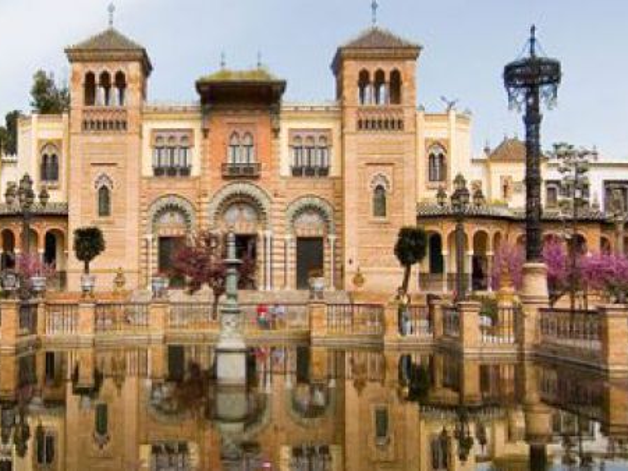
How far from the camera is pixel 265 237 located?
4647cm

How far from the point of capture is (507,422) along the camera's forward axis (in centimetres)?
1100

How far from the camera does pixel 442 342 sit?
22.5m

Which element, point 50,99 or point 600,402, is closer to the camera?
point 600,402

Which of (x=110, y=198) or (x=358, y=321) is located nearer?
(x=358, y=321)

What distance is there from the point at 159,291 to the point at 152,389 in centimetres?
1920

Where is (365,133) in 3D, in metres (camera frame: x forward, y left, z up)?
(46.45, -2.35, 4.71)

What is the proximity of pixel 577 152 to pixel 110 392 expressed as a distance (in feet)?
69.1

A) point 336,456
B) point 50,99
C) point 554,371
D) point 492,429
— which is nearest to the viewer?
point 336,456

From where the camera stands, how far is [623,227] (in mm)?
49533

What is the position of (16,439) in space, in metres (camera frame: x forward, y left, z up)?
(9.49, 2.87, -1.97)

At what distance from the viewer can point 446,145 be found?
1933 inches

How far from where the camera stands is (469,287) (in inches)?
1772

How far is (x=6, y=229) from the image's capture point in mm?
46839

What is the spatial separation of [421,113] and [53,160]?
18000 millimetres

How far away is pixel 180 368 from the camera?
17.2 meters

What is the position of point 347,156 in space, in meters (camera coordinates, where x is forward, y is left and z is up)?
(46.07, -1.51, 3.59)

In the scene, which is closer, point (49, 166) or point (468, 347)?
point (468, 347)

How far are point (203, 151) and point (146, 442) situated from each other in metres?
38.0

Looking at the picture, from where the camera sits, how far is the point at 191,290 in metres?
37.6

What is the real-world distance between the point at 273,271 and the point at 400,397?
33513 mm

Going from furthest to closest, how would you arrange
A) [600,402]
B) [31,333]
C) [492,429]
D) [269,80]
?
[269,80], [31,333], [600,402], [492,429]

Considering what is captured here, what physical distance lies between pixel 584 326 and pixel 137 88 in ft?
106
